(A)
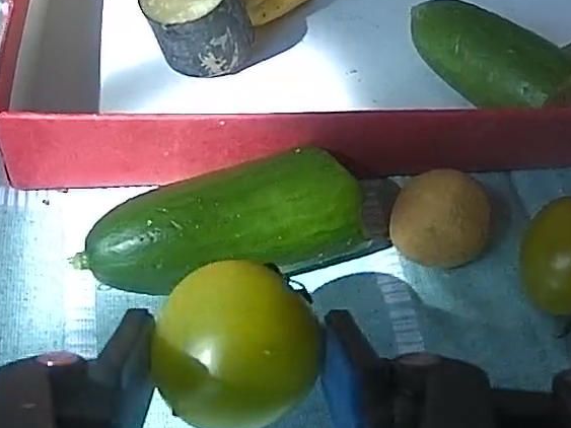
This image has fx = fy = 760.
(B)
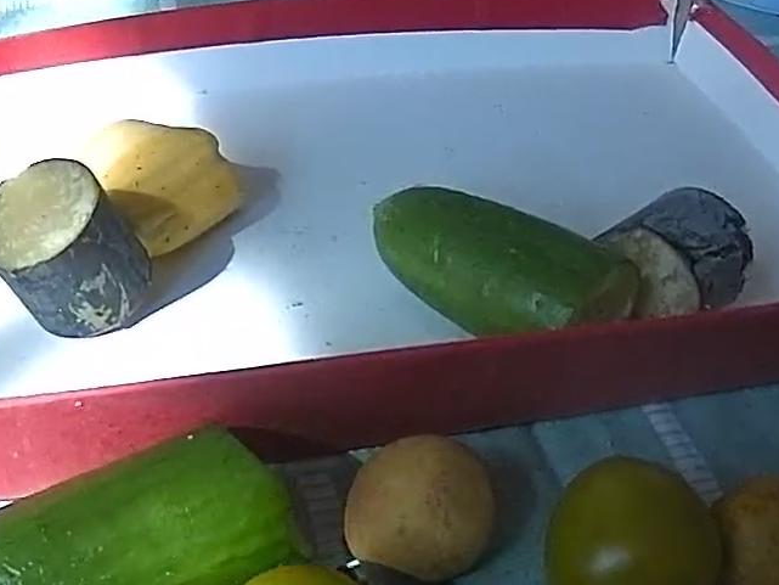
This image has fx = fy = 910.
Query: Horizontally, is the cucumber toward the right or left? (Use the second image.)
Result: left
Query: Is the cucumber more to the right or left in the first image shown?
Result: right
